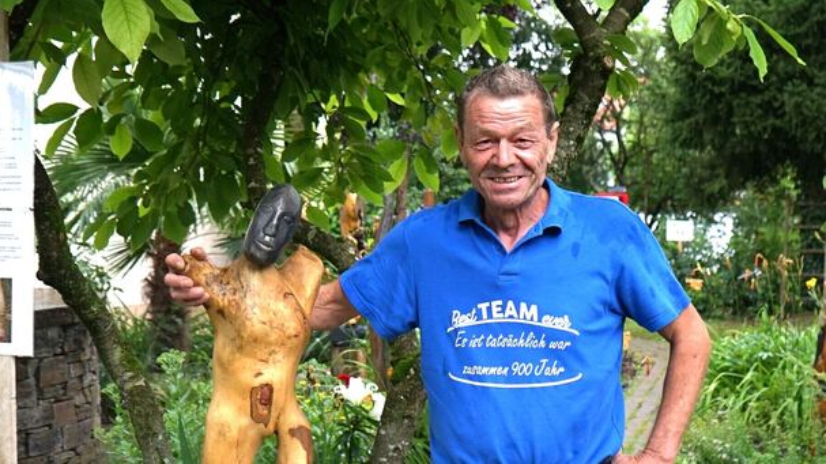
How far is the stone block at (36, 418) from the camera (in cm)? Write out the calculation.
Endpoints: (17, 415), (52, 415)
Physical size ≈ 16.2 cm
Size in the image = 52 − 17 = 35 px
Focal length ≈ 1150 px
Depth = focal length × physical size / size in the image = 1150 × 16.2 / 35 = 532.3 cm
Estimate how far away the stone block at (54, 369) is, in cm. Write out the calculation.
Endpoints: (38, 371), (67, 371)
Physical size ≈ 13.5 cm
Size in the image = 67 − 38 = 29 px
Depth = focal length × physical size / size in the image = 1150 × 13.5 / 29 = 535.3 cm
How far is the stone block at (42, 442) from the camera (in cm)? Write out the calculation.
Endpoints: (26, 441), (58, 440)
Physical size ≈ 14.6 cm
Size in the image = √((58 − 26)² + (441 − 440)²) = 32 px
Depth = focal length × physical size / size in the image = 1150 × 14.6 / 32 = 524.7 cm
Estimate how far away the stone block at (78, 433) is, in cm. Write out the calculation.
Endpoints: (63, 435), (94, 435)
Physical size ≈ 14.5 cm
Size in the image = 94 − 63 = 31 px
Depth = focal length × physical size / size in the image = 1150 × 14.5 / 31 = 537.9 cm
